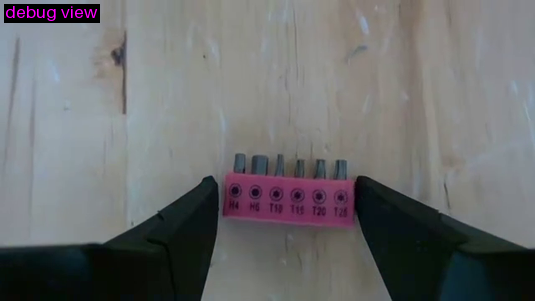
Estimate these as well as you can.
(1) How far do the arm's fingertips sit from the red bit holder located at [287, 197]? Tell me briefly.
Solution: Around 7 millimetres to the red bit holder located at [287, 197].
